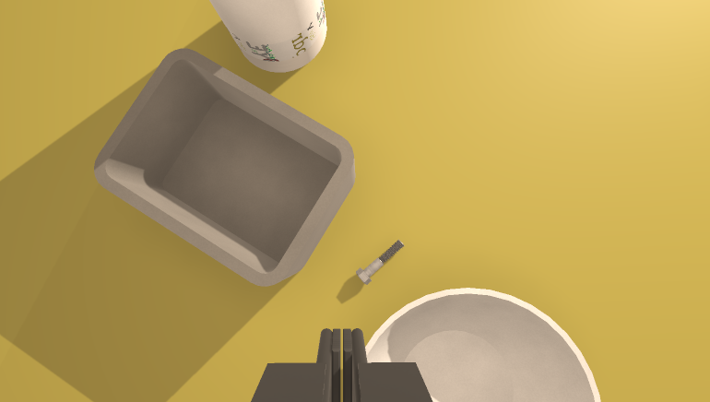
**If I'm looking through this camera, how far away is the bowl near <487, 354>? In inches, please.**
Roughly 8.3 in from the viewpoint.

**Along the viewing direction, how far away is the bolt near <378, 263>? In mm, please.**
It's 215 mm away.

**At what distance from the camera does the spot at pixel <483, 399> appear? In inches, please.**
8.2 in.

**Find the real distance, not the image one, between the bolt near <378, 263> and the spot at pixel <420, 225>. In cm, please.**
About 3.8 cm, straight-line.

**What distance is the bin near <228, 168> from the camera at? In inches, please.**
The camera is 8.9 in from the bin near <228, 168>.

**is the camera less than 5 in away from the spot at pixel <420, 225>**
No.

